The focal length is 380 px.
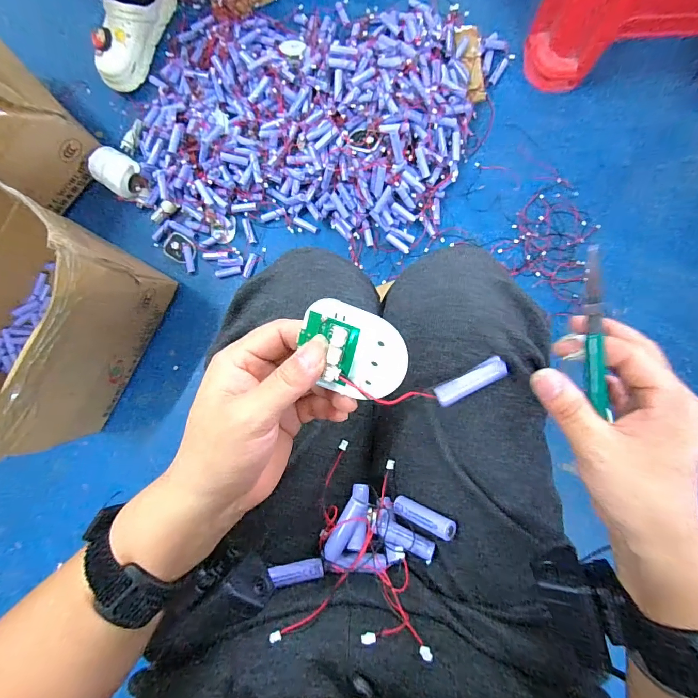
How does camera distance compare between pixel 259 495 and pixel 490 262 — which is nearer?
pixel 259 495

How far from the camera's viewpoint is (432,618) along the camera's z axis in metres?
0.276

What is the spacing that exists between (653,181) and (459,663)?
852mm

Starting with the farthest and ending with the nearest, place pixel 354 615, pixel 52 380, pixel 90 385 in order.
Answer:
pixel 90 385, pixel 52 380, pixel 354 615

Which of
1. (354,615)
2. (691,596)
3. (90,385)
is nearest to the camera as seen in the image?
(691,596)

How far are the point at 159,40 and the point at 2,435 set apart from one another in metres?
0.801

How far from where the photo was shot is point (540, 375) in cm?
21.3

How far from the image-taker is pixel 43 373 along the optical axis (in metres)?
0.538

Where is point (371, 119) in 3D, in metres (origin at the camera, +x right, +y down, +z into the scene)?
(0.040, -0.402, 0.672)

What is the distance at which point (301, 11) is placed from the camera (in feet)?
2.452

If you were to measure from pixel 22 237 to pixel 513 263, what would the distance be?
938 millimetres

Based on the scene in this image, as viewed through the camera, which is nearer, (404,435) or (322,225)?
(404,435)

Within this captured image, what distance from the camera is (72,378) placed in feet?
1.976

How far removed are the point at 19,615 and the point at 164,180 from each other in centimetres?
69.4

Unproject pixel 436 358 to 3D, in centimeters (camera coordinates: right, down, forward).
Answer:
(6.4, 0.7, 27.9)

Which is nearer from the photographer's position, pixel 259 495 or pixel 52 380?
pixel 259 495

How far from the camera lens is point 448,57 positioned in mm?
715

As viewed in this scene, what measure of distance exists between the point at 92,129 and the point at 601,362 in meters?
0.970

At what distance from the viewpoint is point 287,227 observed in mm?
748

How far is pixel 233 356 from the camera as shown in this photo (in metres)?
0.203

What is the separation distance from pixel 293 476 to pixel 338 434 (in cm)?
4.7

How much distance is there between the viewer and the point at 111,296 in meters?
0.589

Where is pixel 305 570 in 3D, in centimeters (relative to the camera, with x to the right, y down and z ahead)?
(-3.3, 16.8, 29.2)
